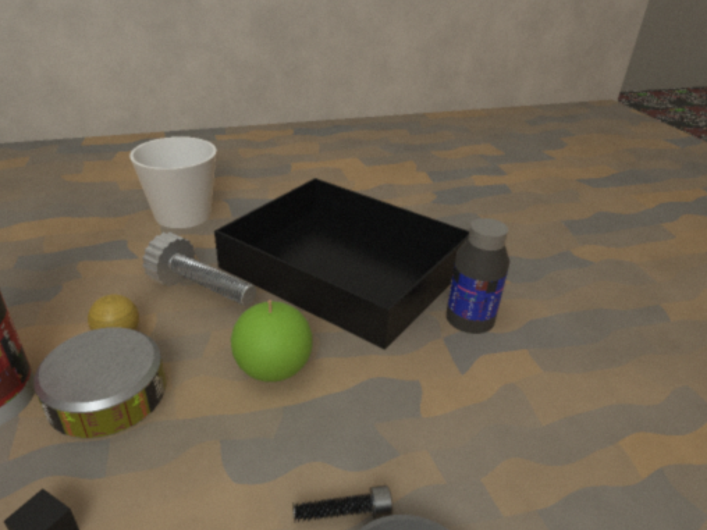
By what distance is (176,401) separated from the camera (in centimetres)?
40.6

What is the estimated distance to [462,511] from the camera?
0.343 m

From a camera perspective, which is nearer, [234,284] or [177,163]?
[234,284]

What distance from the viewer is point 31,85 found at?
2.534 ft

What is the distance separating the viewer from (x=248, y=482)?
1.156 feet

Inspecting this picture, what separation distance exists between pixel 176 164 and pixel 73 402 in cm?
35.8

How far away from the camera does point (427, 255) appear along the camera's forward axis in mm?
586

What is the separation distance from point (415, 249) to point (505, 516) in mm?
307

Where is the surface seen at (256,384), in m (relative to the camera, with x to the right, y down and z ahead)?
(-0.075, 0.093, 0.424)

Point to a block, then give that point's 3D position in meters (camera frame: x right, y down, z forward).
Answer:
(42, 526), at (-0.171, 0.144, 0.295)

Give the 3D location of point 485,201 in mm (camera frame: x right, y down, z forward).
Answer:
(166, -81, 705)

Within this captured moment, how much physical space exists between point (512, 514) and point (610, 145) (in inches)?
27.94

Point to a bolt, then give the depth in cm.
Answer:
(177, 263), 50.5 cm

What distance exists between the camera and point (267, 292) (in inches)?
20.61

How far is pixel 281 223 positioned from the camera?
615mm

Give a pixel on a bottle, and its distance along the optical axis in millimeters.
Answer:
(479, 277), 454 millimeters

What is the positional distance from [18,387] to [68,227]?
0.270 metres

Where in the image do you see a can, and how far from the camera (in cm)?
(100, 383), 37.1 cm

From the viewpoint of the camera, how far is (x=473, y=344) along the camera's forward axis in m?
0.475
